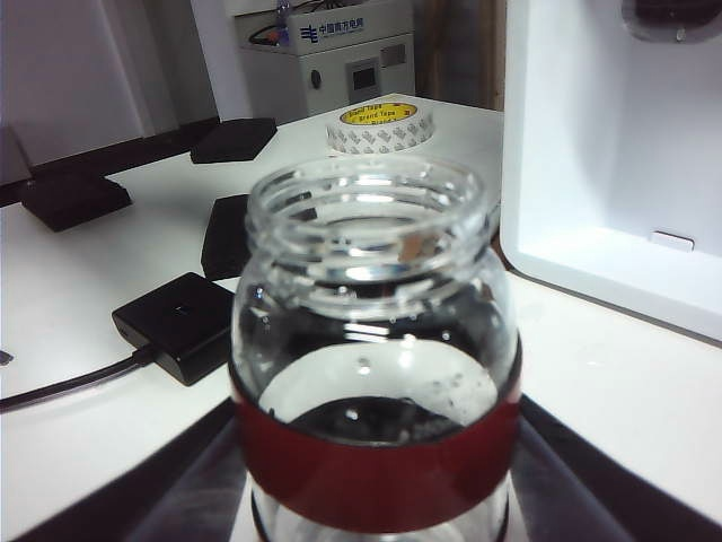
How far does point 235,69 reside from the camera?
6.392 feet

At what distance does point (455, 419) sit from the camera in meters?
0.080

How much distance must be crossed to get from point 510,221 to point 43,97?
11.624 ft

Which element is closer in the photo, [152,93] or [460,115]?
[460,115]

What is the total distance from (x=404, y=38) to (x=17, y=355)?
1.695 m

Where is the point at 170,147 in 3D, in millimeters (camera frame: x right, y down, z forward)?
(-1194, -745, 3132)

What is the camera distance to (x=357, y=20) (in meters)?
1.605

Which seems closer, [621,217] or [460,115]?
[621,217]

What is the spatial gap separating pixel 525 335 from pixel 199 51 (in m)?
3.629

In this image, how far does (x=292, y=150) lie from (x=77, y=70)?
10.514ft

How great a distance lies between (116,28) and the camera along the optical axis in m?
3.110

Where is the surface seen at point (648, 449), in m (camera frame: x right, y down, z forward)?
(0.100, 0.064, 0.184)

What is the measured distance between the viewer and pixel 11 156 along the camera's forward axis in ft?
9.798

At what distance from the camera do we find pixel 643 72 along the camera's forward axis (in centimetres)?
23.1

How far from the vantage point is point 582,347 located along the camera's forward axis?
233 millimetres

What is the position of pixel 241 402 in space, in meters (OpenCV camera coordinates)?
(-0.021, 0.023, 0.088)

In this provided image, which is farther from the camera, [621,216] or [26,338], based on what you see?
[26,338]

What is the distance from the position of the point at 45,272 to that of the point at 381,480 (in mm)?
372

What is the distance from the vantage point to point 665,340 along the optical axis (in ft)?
0.751

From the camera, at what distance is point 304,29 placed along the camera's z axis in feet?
4.975

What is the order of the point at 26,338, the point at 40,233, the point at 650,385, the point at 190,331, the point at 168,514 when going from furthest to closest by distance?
1. the point at 40,233
2. the point at 26,338
3. the point at 190,331
4. the point at 650,385
5. the point at 168,514

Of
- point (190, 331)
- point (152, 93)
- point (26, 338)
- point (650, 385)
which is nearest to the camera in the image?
point (650, 385)
